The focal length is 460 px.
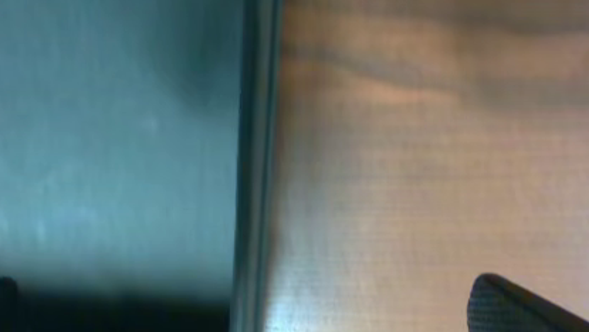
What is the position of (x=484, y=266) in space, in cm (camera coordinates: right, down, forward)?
(6.4, 3.4, 16.6)

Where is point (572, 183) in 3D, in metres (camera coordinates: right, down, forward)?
(0.087, 0.005, 0.157)

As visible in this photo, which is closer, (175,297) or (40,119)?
(40,119)

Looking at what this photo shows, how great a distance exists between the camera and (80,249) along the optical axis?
6.16 inches

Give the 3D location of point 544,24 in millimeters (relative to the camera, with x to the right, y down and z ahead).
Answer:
(71, -41, 139)

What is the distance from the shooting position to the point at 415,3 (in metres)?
0.136

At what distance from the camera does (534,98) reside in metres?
0.147

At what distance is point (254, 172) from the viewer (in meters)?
0.151

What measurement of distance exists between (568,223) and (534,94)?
1.82 inches

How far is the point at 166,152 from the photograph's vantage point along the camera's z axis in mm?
146

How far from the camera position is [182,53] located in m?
0.135

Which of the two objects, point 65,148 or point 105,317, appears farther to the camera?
point 105,317

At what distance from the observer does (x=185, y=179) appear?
149mm

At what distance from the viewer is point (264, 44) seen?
13.7 centimetres

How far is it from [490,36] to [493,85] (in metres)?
0.015

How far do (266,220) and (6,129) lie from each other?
0.092 metres

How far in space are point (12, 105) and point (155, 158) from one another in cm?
5.0

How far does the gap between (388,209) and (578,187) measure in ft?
0.195

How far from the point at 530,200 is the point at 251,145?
91 mm

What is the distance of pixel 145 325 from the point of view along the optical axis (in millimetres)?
168
